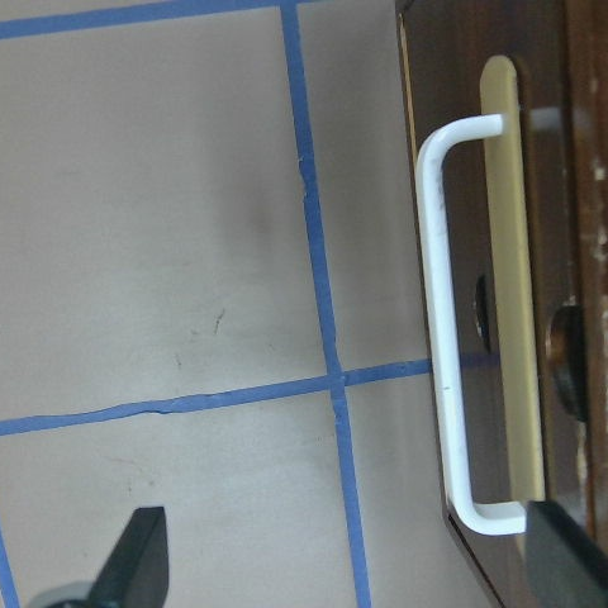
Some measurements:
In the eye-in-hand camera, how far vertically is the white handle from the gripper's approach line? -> Down: 4 cm
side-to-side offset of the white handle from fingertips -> Right: 7 cm
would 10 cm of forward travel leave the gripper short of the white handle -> No
